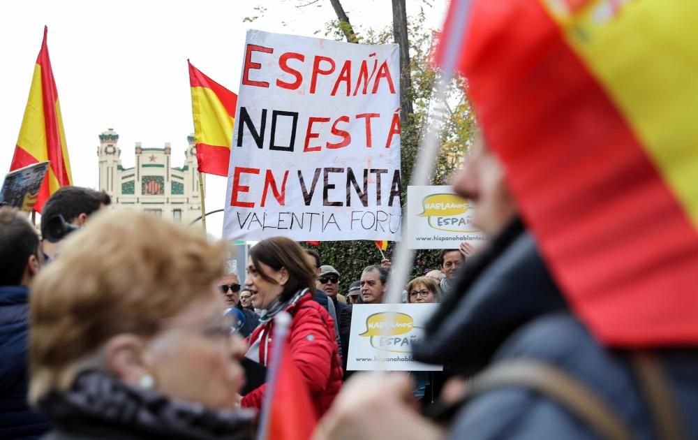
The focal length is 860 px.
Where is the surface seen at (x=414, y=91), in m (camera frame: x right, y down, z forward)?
(1.38, -2.68, 18.06)

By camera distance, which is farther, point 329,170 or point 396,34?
point 396,34

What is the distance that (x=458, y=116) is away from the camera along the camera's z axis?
17.9 m

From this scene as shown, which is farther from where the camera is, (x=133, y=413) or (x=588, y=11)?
(x=133, y=413)

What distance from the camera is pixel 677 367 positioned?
105 cm

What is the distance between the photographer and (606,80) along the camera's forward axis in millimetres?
1130

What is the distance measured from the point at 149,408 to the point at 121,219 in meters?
0.37

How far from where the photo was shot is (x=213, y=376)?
1.69 meters

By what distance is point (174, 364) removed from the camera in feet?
5.33

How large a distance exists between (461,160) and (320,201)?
38.4 ft

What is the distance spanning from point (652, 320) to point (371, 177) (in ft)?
19.7

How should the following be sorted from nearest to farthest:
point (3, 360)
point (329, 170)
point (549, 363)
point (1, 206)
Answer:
point (549, 363)
point (3, 360)
point (1, 206)
point (329, 170)

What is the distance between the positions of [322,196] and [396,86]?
45.9 inches

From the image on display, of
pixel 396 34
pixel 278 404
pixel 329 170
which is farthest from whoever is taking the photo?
pixel 396 34

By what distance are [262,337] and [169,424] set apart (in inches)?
104

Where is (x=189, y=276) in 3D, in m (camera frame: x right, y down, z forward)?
(-0.31, 0.11, 1.68)

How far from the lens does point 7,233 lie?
3.29 meters

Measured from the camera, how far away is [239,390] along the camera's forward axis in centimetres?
389

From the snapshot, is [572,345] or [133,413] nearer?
[572,345]

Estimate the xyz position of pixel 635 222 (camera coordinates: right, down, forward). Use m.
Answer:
(0.36, 0.00, 1.09)

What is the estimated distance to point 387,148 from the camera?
707cm

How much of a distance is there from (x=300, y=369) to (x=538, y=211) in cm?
301

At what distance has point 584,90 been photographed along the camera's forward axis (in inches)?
45.0
